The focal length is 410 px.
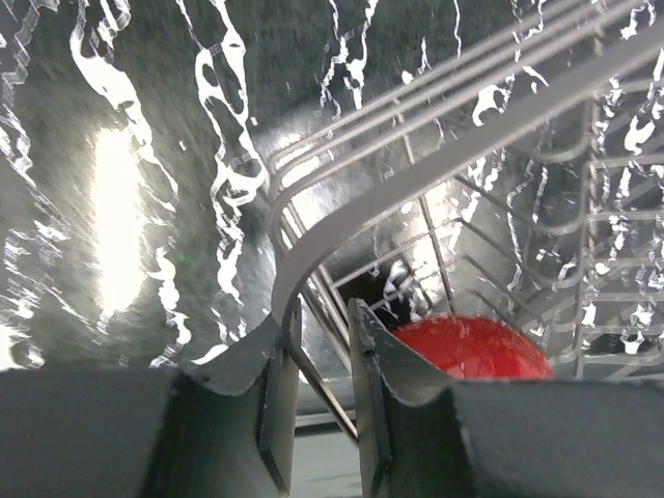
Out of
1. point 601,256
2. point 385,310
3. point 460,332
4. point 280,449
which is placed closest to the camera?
point 280,449

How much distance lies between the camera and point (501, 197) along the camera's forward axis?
0.273 m

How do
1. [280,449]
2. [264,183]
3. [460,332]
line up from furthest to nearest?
[264,183] > [460,332] > [280,449]

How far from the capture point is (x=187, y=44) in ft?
0.650

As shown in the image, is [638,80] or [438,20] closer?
[438,20]

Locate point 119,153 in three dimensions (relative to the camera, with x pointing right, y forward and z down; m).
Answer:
(-0.108, 0.203, -0.050)

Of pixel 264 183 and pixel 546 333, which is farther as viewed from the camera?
pixel 546 333

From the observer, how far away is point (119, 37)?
0.190 m

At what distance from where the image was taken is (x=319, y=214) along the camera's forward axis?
24.0 cm

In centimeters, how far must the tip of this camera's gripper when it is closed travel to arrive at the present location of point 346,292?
11.1

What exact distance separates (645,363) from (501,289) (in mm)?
196

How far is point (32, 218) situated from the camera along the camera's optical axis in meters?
0.200

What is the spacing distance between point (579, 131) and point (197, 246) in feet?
0.866

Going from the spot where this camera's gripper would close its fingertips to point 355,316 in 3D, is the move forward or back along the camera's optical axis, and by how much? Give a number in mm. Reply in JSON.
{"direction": "back", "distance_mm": 28}

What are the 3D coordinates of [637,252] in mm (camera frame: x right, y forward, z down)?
(246, 324, 0)

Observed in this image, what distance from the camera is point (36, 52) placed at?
7.19 inches

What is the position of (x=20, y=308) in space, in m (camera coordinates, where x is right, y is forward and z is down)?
(-0.164, 0.209, 0.029)

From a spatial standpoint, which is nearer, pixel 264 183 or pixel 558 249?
pixel 264 183

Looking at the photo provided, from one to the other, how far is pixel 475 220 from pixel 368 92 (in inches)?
4.39

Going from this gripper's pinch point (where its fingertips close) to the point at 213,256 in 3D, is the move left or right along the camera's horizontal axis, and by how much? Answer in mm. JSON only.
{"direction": "left", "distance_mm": 67}

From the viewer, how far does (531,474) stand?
0.029 meters

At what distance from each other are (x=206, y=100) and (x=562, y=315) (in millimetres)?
301

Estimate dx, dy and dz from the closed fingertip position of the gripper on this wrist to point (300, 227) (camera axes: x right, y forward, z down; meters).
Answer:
(-0.017, 0.086, -0.034)

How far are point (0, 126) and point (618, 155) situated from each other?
378 millimetres

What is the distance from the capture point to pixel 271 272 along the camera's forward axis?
242mm

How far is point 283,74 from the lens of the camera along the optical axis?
0.703 feet

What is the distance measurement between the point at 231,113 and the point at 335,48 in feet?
0.218
